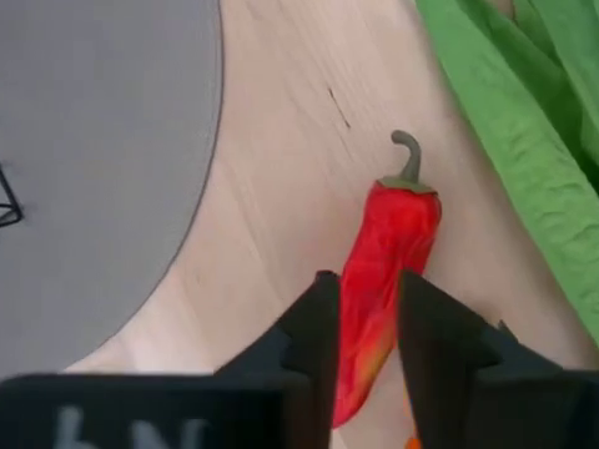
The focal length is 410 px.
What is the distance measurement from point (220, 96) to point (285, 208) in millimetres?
64

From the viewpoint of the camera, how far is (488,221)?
171mm

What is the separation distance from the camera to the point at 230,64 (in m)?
0.20

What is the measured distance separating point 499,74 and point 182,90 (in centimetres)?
14.6

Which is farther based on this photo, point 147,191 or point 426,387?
point 147,191

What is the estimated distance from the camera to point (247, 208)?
7.94 inches

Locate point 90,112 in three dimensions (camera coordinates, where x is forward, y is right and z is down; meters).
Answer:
(0.220, -0.111, -0.059)

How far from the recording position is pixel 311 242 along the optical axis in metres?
0.19

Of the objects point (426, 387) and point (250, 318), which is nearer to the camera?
point (426, 387)

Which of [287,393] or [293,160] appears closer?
[287,393]

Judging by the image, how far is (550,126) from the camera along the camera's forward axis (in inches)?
5.34

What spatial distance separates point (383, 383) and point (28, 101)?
0.24 metres

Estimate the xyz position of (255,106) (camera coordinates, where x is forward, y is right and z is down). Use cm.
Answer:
(19.7, -2.1, -5.7)

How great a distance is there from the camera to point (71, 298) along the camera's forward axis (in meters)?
0.23

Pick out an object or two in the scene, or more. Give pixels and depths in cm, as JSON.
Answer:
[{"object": "red pepper", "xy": [388, 250], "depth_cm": 15.3}, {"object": "bean pods", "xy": [573, 187], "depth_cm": 13.0}]

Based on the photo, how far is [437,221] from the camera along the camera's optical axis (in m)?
0.16

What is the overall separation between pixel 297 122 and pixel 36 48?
6.06 inches

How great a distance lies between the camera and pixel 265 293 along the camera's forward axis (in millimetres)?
202
